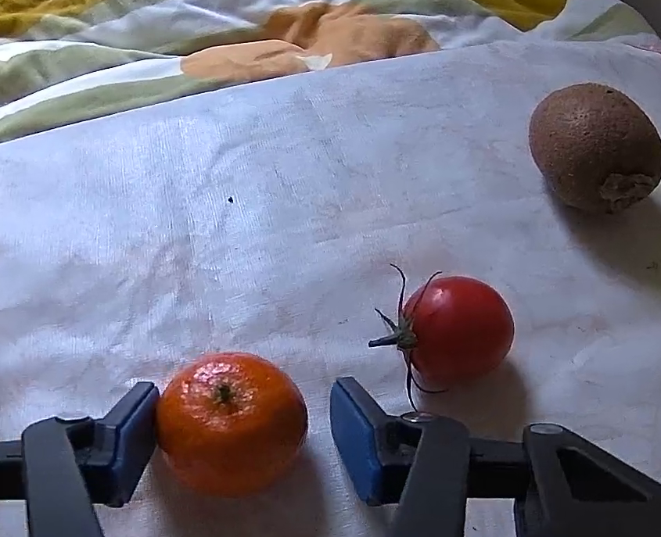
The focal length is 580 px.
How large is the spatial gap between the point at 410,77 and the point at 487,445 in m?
0.219

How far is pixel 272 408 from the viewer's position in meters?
0.132

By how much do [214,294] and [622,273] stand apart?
14.9cm

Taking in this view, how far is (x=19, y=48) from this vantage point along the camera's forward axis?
645 mm

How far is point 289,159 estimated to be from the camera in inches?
9.40

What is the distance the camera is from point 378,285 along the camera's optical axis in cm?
19.6

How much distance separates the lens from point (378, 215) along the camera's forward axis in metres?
0.218

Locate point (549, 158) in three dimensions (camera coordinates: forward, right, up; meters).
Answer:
(0.208, 0.084, 0.041)

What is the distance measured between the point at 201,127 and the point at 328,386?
0.140 metres

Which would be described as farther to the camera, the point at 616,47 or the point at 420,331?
the point at 616,47

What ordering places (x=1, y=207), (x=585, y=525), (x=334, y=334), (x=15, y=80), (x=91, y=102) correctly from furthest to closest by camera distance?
(x=15, y=80) > (x=91, y=102) > (x=1, y=207) > (x=334, y=334) > (x=585, y=525)

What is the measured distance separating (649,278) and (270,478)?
0.513 feet

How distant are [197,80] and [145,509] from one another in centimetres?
50.4

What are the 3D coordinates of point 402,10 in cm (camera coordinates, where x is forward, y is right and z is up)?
(64.9, 9.4, 30.7)

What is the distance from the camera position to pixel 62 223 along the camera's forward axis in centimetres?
21.6

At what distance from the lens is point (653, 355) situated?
176 millimetres

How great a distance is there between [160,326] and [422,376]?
3.36 inches

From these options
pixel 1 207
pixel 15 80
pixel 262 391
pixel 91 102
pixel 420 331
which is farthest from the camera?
pixel 15 80

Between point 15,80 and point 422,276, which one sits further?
point 15,80

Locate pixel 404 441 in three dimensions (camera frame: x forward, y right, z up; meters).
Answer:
(0.109, 0.015, -0.033)

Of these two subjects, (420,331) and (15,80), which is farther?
(15,80)

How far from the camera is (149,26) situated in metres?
0.659

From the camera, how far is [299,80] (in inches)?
11.05
